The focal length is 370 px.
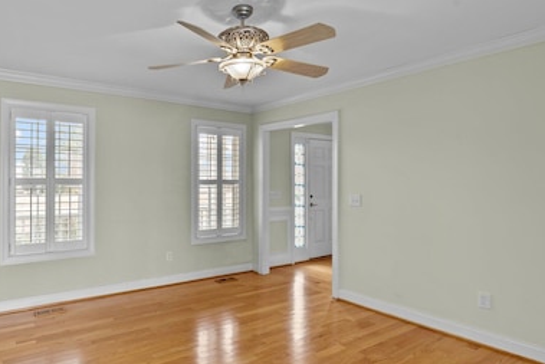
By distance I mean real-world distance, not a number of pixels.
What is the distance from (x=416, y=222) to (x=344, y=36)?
1862 mm

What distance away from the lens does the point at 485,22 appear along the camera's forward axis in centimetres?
296

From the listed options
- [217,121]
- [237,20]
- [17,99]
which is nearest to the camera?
[237,20]

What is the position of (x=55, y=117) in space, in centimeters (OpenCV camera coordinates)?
(-230, -69, 358)

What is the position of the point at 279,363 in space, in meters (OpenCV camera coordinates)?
(0.03, 1.33, 2.77)

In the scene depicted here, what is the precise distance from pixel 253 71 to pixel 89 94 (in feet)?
7.74

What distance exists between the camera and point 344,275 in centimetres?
435

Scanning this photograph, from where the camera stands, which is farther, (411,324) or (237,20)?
(411,324)

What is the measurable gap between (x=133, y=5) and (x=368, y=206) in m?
3.02

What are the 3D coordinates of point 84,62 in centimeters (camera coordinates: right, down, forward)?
(-176, -111, 321)

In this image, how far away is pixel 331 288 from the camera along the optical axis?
479 cm

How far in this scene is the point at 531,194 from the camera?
3221mm

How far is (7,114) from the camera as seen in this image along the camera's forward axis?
3.28 m

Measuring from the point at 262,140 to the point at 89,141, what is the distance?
7.83 feet

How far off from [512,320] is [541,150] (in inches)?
51.8

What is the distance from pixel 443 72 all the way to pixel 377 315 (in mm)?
2357

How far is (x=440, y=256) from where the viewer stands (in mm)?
3669

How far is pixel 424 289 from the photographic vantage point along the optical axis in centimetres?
376

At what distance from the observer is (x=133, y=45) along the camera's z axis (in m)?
2.88

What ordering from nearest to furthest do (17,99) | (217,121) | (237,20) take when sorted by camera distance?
(237,20)
(17,99)
(217,121)

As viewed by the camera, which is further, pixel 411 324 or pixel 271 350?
pixel 411 324

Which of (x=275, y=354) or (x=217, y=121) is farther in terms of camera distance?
(x=217, y=121)

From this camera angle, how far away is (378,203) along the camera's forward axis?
4.11 metres
